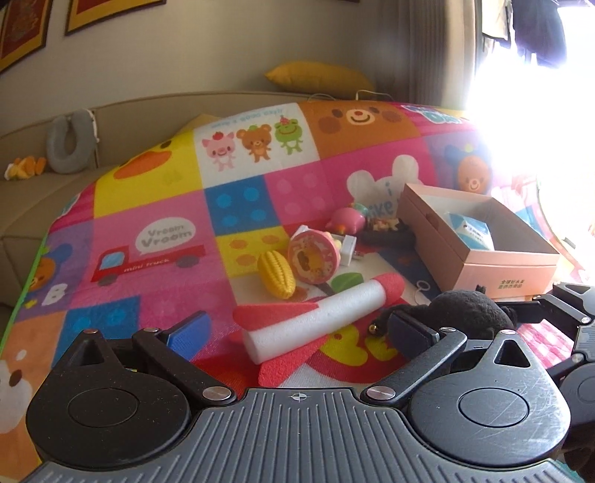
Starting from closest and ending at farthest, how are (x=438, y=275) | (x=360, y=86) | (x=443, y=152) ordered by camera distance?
(x=438, y=275) → (x=443, y=152) → (x=360, y=86)

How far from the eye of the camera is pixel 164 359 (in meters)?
0.07

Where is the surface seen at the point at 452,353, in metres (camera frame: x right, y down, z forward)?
(0.051, 0.036, 0.077)

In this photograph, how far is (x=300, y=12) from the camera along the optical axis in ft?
3.06

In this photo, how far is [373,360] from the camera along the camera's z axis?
8.19 inches

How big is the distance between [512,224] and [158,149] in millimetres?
614

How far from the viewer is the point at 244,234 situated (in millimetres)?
374

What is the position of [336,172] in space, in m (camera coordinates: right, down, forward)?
(0.062, -0.119, 0.440)

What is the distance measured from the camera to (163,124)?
0.96 m

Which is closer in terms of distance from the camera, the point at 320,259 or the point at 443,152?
the point at 320,259

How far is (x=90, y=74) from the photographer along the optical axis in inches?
35.78

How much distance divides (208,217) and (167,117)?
0.83m

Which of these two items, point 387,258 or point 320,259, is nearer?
point 320,259

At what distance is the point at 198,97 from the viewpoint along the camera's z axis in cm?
93.5

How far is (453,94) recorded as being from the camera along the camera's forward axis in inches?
23.49

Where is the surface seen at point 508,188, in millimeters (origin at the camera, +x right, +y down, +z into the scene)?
(454, -123, 465)

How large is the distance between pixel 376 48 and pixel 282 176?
1.07 meters

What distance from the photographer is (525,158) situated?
1.482 ft

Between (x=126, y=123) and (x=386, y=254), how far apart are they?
1.16 meters

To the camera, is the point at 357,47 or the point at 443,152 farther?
the point at 357,47

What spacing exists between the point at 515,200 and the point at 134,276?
28.21 inches

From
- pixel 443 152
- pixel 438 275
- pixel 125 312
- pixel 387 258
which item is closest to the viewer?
pixel 125 312

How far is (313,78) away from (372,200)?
0.69 metres
